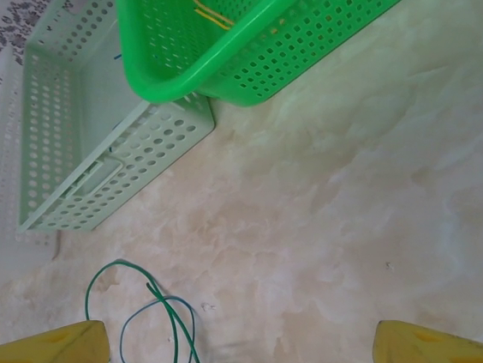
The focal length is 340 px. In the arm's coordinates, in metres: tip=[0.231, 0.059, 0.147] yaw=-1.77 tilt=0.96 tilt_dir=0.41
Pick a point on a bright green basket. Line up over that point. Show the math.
Bright green basket: at (179, 53)
Where the gripper would land: (389, 321)
Gap right in the picture ≈ -0.129 m
Gap up in the picture ≈ 0.218 m
Picture right, in the arm's axes = (cos(yaw), sin(yaw)) = (cos(-1.77), sin(-1.77)) = (-0.198, -0.980)
Picture up, in the arm's axes = (-sin(yaw), cos(yaw)) = (0.980, -0.198)
Move = gap right × picture right + gap up × picture up = -0.129 × (-0.198, -0.980) + 0.218 × (0.980, -0.198) = (0.239, 0.083) m
Target = tip + move = (0.231, 0.059) + (0.239, 0.083) = (0.470, 0.142) m
Distance to move = √(0.239² + 0.083²) = 0.253 m
Lined up to begin with (within 0.02 m)? 0.253 ≥ 0.02, so no
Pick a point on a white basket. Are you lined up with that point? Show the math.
White basket: at (0, 255)
Where the gripper would land: (389, 321)
Gap right in the picture ≈ -0.408 m
Gap up in the picture ≈ 0.068 m
Picture right, in the arm's axes = (cos(yaw), sin(yaw)) = (cos(-1.77), sin(-1.77)) = (-0.198, -0.980)
Picture up, in the arm's axes = (-sin(yaw), cos(yaw)) = (0.980, -0.198)
Move = gap right × picture right + gap up × picture up = -0.408 × (-0.198, -0.980) + 0.068 × (0.980, -0.198) = (0.147, 0.386) m
Target = tip + move = (0.231, 0.059) + (0.147, 0.386) = (0.378, 0.445) m
Distance to move = √(0.147² + 0.386²) = 0.413 m
Lined up (within 0.02 m)? 0.413 ≥ 0.02, so no
